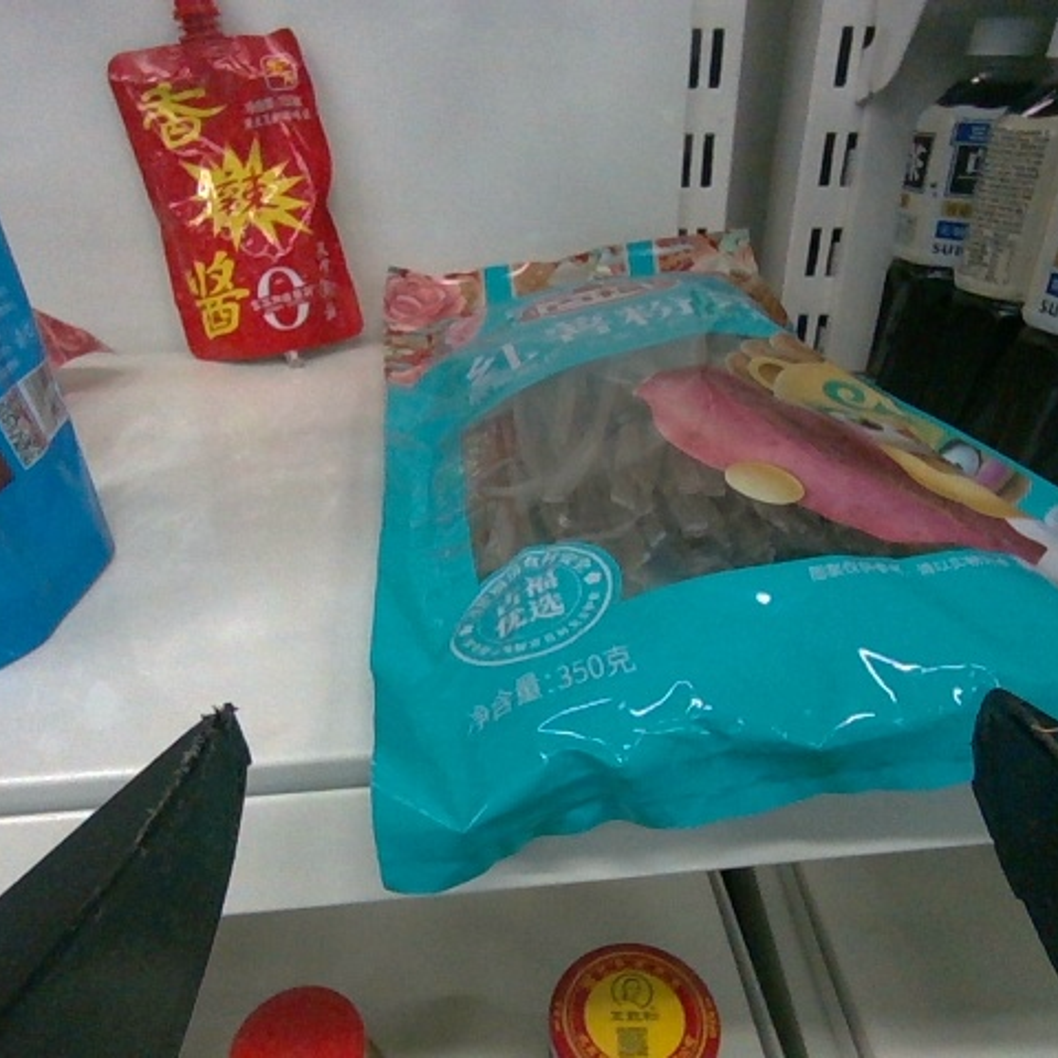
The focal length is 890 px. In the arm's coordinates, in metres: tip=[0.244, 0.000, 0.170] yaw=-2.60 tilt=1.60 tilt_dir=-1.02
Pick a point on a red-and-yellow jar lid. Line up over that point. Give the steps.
Red-and-yellow jar lid: at (633, 1003)
Spot straight below the gripper: below the image
Gap right in the image ≈ 0.032 m
Gap up in the image ≈ 0.143 m
Image right, in the arm's axes = (cos(yaw), sin(yaw)) = (cos(-2.60), sin(-2.60)) = (-0.857, -0.516)
Image up, in the arm's axes = (-sin(yaw), cos(yaw)) = (0.516, -0.857)
Move = gap right · image right + gap up · image up = 0.032 · (-0.857, -0.516) + 0.143 · (0.516, -0.857) = (0.046, -0.139) m
New position = tip + move = (0.244, 0.000) + (0.046, -0.139) = (0.290, -0.139) m
Length of the move = √(0.046² + (-0.139)²) = 0.146 m
Lined up before the move (within 0.02 m)? 0.146 ≥ 0.02, so no
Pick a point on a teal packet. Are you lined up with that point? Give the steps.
Teal packet: at (728, 594)
Spot straight below the gripper: below the image
Gap right in the image ≈ 0.036 m
Gap up in the image ≈ 0.091 m
Image right, in the arm's axes = (cos(yaw), sin(yaw)) = (cos(-2.60), sin(-2.60)) = (-0.857, -0.516)
Image up, in the arm's axes = (-sin(yaw), cos(yaw)) = (0.516, -0.857)
Move = gap right · image right + gap up · image up = 0.036 · (-0.857, -0.516) + 0.091 · (0.516, -0.857) = (0.016, -0.097) m
New position = tip + move = (0.244, 0.000) + (0.016, -0.097) = (0.260, -0.097) m
Length of the move = √(0.016² + (-0.097)²) = 0.098 m
Lined up (within 0.02 m)? 0.098 ≥ 0.02, so no
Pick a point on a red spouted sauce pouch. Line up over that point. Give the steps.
Red spouted sauce pouch: at (236, 199)
Spot straight below the gripper: below the image
Gap right in the image ≈ -0.150 m
Gap up in the image ≈ 0.389 m
Image right, in the arm's axes = (cos(yaw), sin(yaw)) = (cos(-2.60), sin(-2.60)) = (-0.857, -0.516)
Image up, in the arm's axes = (-sin(yaw), cos(yaw)) = (0.516, -0.857)
Move = gap right · image right + gap up · image up = -0.150 · (-0.857, -0.516) + 0.389 · (0.516, -0.857) = (0.329, -0.256) m
New position = tip + move = (0.244, 0.000) + (0.329, -0.256) = (0.573, -0.256) m
Length of the move = √(0.329² + (-0.256)²) = 0.417 m
Lined up before the move (within 0.02 m)? 0.417 ≥ 0.02, so no
